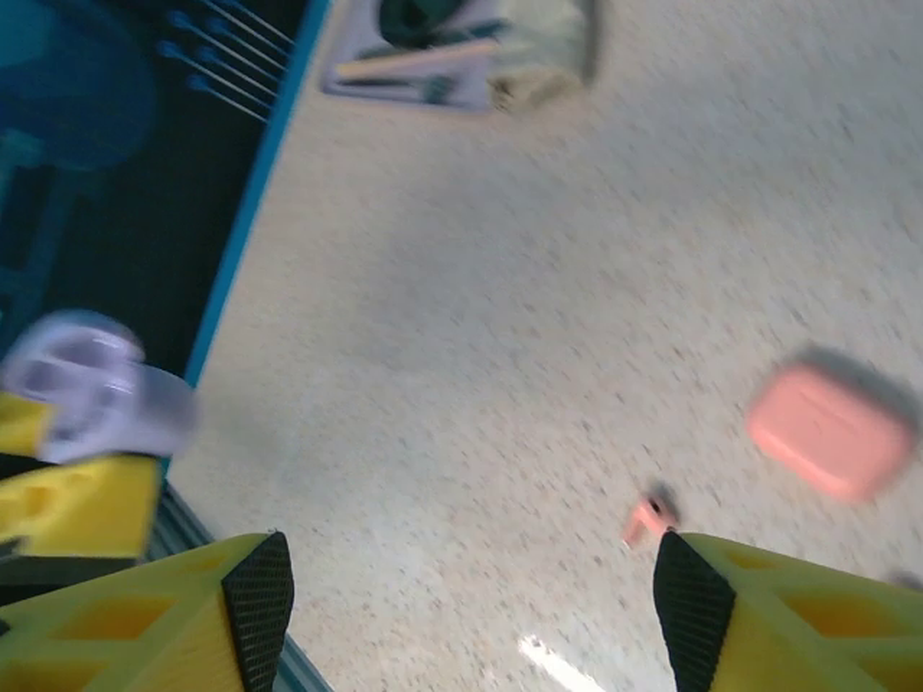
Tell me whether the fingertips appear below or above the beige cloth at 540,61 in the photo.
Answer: below
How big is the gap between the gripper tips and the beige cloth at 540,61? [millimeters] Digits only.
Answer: 366
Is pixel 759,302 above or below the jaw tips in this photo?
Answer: above
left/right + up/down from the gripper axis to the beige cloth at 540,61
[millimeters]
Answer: right: 48, up: 80
